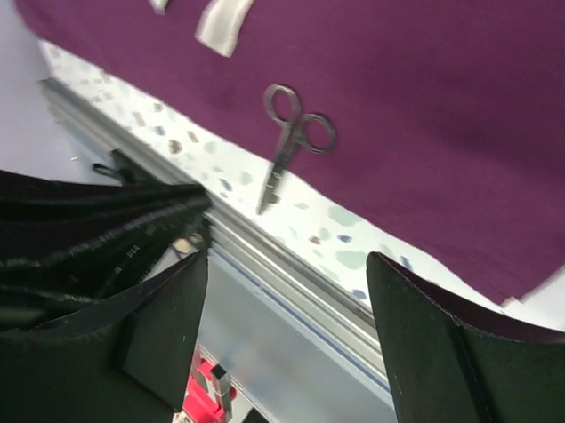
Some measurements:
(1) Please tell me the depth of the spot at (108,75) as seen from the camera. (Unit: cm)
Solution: Around 40 cm
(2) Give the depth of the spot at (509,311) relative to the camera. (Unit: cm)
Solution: Around 21 cm
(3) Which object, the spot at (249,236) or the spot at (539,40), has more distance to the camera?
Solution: The spot at (249,236)
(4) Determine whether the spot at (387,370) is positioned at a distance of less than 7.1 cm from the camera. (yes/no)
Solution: No
